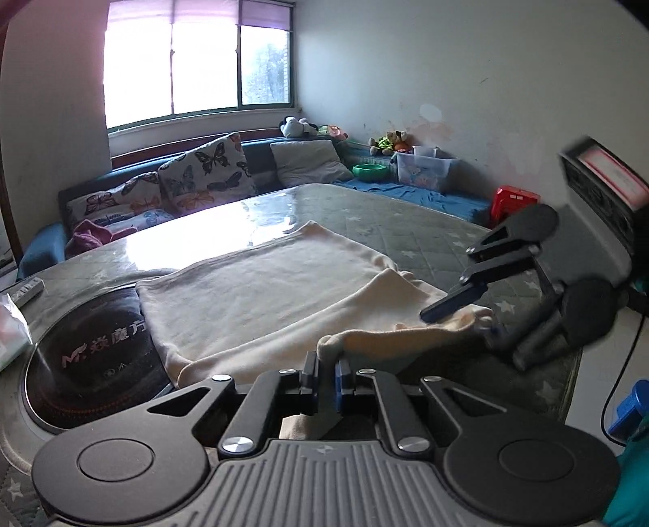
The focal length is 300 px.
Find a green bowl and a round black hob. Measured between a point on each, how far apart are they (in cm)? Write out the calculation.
Green bowl: at (369, 171), depth ≈ 214.3 cm
Round black hob: at (85, 357), depth ≈ 22.7 cm
Gap across the image ≈ 109.8 cm
Depth gap = 214.3 − 22.7 = 191.6 cm
Distance = √(gap across the image² + depth gap²) = √(109.8² + 191.6²) = 220.8 cm
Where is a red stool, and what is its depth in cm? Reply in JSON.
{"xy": [513, 201], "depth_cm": 152.9}
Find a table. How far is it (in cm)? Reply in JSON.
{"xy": [406, 227], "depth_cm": 50.2}
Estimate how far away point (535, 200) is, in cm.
145.1
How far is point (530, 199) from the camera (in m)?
1.46
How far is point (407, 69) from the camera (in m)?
1.91
